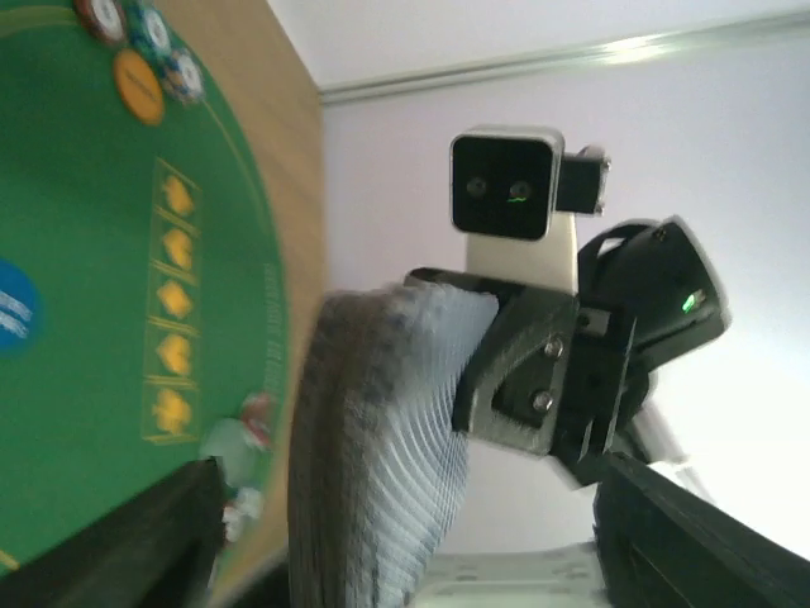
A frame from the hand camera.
Say the move that gets the fingers lined up with the chip located at (x=149, y=37).
(a) 8 inches right / 4 inches down
(b) 8 inches right / 4 inches up
(c) 8 inches left / 4 inches up
(d) 8 inches left / 4 inches down
c
How far forward of the tool tip is the chip located at (x=149, y=37), along the tool axis?
(a) 7 inches
(b) 3 inches
(c) 14 inches
c
